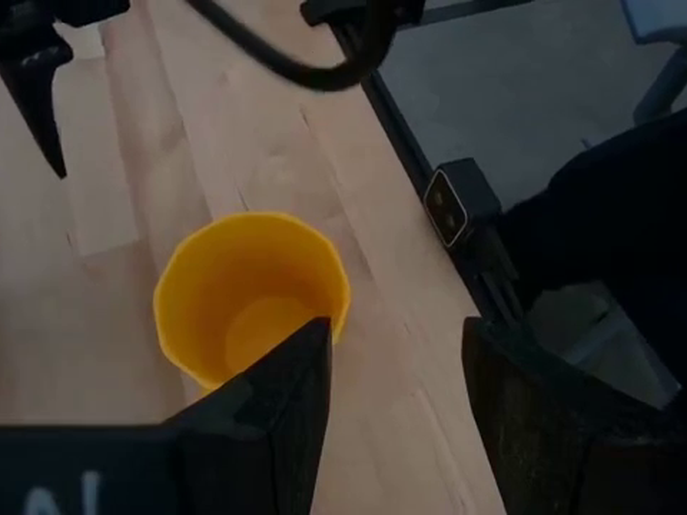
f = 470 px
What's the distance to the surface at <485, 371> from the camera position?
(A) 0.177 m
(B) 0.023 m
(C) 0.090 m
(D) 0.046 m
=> (C) 0.090 m
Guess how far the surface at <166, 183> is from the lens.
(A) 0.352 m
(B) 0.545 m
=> (A) 0.352 m
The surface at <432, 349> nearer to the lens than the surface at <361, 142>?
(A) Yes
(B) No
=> (A) Yes
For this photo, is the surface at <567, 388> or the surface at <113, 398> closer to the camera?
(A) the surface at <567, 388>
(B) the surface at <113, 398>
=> (A) the surface at <567, 388>
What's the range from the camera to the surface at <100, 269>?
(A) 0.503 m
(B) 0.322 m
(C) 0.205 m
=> (B) 0.322 m
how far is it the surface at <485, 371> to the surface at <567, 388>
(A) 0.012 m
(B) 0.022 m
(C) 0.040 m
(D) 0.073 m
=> (B) 0.022 m
